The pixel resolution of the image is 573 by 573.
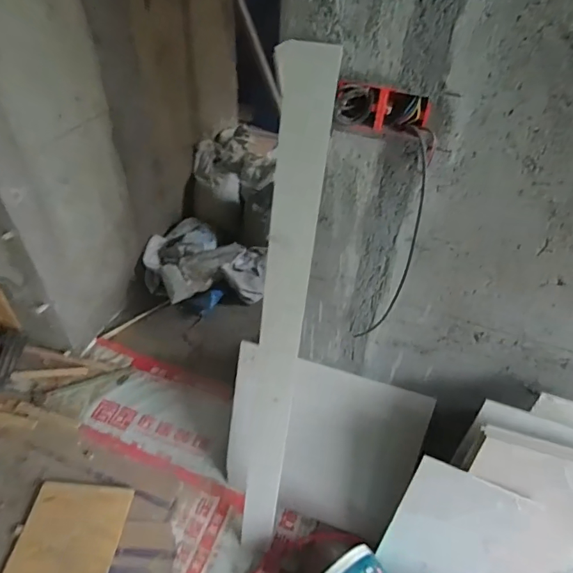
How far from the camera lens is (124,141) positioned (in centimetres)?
200.4

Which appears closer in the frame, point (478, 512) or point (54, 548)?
point (478, 512)

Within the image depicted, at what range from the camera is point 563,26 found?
24.36 inches

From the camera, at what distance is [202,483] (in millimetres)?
1595

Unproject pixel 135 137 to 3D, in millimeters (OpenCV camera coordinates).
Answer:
(-721, -711, 2062)

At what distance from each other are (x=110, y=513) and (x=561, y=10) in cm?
175.9

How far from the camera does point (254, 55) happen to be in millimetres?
2596

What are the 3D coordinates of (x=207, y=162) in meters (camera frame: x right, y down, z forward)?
(-0.461, -0.727, 2.528)

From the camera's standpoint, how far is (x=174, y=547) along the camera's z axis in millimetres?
1432

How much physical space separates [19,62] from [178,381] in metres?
1.303

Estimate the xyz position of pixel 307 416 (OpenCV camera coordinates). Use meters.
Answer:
(0.071, 0.442, 1.476)

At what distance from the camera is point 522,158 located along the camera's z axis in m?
0.756

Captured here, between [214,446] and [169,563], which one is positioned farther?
[214,446]

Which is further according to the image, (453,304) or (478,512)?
(478,512)

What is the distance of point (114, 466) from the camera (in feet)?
5.361

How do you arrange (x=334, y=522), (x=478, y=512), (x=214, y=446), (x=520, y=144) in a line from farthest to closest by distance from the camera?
(x=214, y=446)
(x=334, y=522)
(x=478, y=512)
(x=520, y=144)

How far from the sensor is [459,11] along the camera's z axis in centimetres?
65.3

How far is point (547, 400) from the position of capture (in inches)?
39.08

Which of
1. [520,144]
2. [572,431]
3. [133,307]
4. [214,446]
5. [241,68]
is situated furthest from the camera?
[241,68]

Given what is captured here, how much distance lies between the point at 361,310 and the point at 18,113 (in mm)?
1228

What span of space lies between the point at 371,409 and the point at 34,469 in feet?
4.110

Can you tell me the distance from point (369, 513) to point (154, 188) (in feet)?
6.094

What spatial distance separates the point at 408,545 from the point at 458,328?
0.688 m
